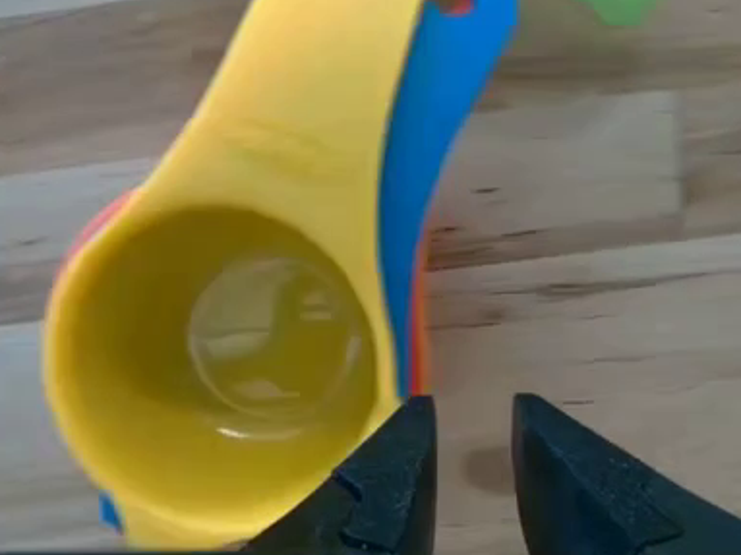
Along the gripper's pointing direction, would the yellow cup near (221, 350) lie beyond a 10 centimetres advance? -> No.
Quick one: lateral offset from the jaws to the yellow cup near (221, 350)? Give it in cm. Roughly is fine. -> That's 6 centimetres to the left.
